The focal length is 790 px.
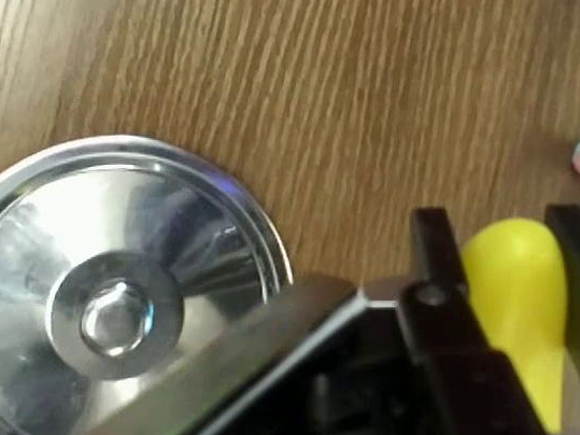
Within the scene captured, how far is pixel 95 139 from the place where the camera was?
0.224 metres

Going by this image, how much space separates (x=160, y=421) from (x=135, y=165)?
0.134 metres

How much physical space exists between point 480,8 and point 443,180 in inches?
2.18

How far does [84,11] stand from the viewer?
0.729 ft

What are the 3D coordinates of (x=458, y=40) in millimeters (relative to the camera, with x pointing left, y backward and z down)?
(-53, -240, -55)

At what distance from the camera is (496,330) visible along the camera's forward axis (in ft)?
0.383

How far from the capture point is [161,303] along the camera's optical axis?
227 mm

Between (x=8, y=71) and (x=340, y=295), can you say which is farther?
(x=8, y=71)

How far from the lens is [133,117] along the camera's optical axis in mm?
227

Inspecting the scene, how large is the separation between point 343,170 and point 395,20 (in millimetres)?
48

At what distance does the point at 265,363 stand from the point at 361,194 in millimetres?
137

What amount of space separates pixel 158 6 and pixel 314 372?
14.7 centimetres

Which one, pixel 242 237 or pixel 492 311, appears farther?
pixel 242 237

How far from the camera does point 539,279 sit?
136 millimetres

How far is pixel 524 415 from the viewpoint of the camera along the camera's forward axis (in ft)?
0.296

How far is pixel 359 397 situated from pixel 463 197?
0.455 feet

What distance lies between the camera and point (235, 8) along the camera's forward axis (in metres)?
0.228

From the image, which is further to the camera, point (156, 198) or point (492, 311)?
point (156, 198)

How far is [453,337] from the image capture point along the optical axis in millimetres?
111

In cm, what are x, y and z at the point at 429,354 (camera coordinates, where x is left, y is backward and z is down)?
(-1.9, -10.7, 1.9)

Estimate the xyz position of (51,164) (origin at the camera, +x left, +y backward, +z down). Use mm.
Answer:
(64, -223, -15)
